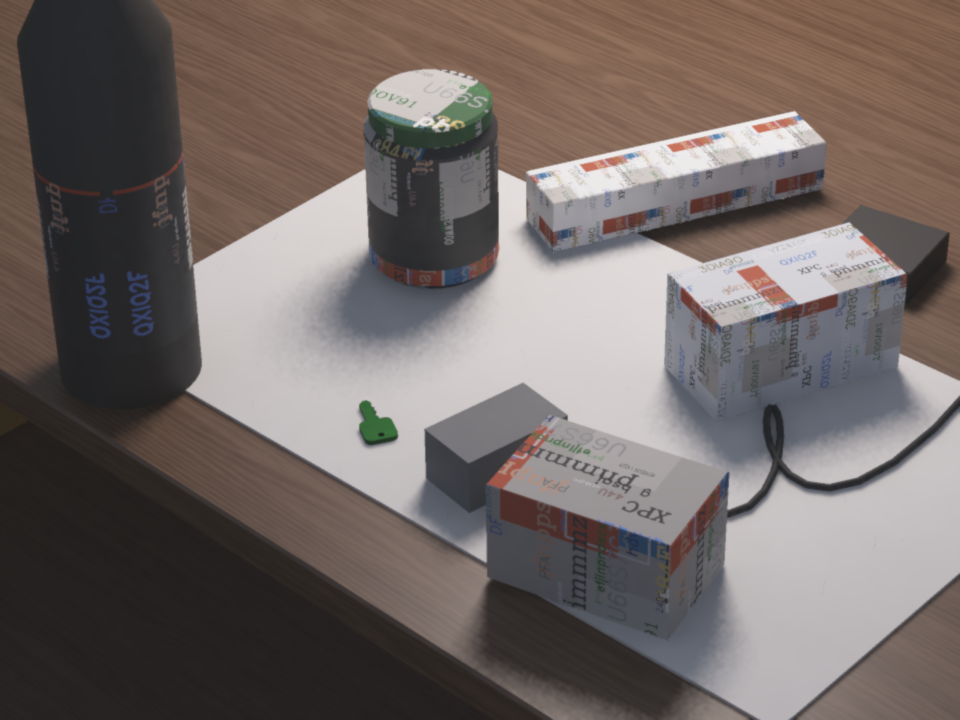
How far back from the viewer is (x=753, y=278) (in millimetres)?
1557

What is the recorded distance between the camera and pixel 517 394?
1.520m

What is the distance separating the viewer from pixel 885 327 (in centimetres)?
157.6

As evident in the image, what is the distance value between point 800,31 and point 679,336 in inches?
18.57

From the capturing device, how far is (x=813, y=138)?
1753 mm

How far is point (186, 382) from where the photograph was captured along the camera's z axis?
158.7 centimetres

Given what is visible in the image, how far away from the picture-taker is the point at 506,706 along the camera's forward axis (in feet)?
4.502

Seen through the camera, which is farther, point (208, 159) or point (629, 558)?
point (208, 159)

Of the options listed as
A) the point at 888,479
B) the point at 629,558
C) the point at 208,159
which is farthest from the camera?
the point at 208,159

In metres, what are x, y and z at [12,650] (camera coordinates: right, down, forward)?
(-0.490, 0.305, 2.712)

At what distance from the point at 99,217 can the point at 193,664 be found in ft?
4.147

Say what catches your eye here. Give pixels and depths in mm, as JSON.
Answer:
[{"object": "box", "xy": [607, 525], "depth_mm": 1372}]

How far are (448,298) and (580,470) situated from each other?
286mm

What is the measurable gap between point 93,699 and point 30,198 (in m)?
0.988

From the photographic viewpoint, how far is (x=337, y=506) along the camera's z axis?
149.7cm

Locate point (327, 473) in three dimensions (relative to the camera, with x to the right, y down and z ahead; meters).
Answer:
(-0.090, 0.067, 1.522)

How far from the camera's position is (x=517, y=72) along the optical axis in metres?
1.915

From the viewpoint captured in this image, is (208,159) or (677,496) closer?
(677,496)
